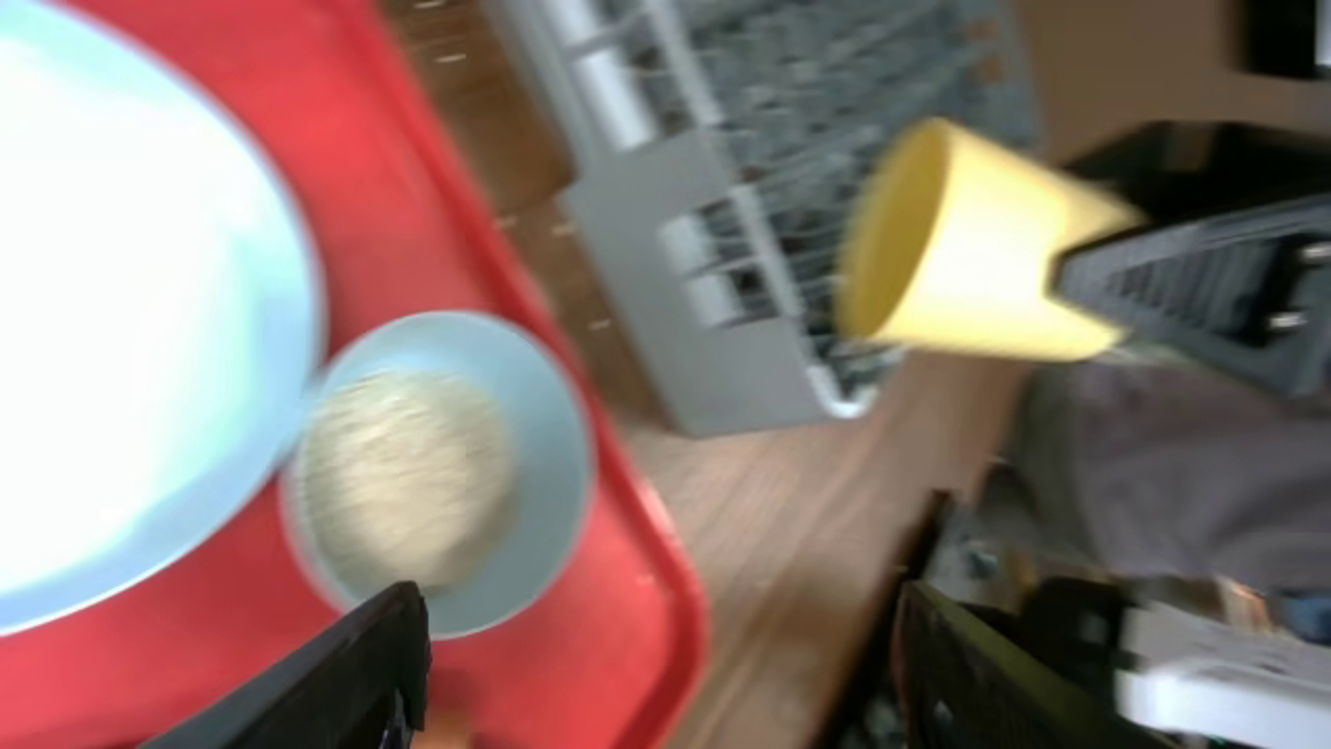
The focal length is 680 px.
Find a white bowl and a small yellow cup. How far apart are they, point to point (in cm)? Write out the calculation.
White bowl: at (464, 344), depth ~ 27.8 cm
Small yellow cup: at (968, 217), depth ~ 20.2 cm
Offset across the image ~ 17.7 cm
Depth offset = 27.8 - 20.2 = 7.6 cm
Total distance = sqrt(offset across the image**2 + depth offset**2) = sqrt(17.7**2 + 7.6**2) = 19.3 cm
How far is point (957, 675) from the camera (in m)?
0.076
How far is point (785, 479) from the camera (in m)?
0.468
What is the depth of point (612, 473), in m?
0.350
